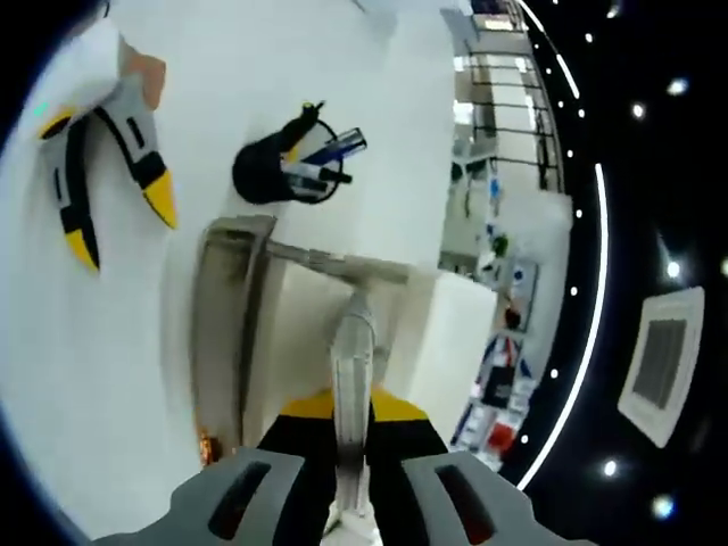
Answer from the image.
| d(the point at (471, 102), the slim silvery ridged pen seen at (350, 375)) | 5.928 m |
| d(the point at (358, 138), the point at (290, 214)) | 0.146 m |
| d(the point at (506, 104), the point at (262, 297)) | 6.241 m |
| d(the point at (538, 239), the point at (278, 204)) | 5.225 m |
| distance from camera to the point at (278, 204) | 0.292 m |
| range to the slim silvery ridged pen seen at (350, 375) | 0.062 m |
